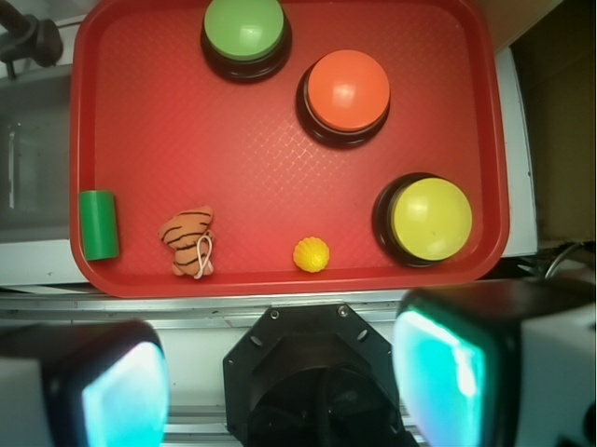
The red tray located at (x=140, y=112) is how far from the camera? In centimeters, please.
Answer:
29.6
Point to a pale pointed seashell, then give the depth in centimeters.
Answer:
no pale pointed seashell visible
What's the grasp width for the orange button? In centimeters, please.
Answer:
7.3
